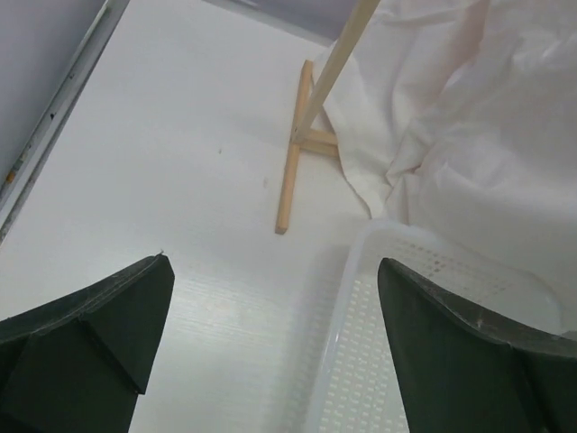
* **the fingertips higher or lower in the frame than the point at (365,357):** higher
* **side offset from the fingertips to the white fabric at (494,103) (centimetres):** 20.1 to the right
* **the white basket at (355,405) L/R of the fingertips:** right
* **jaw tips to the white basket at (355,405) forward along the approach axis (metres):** 0.042
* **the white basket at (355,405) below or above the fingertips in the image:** below
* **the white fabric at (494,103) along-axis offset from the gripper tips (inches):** 9.5
